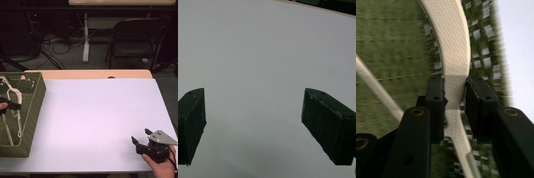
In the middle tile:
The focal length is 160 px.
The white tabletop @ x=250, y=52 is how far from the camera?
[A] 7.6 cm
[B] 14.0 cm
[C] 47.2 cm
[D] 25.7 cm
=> [D] 25.7 cm
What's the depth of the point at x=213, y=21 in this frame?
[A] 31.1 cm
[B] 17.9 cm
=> [A] 31.1 cm
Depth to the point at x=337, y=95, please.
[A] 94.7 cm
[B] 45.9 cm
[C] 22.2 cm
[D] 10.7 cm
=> [C] 22.2 cm
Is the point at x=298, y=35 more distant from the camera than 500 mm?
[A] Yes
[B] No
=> [B] No
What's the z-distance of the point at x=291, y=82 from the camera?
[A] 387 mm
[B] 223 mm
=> [B] 223 mm
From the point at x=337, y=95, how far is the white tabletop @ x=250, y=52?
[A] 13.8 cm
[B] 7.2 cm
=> [A] 13.8 cm
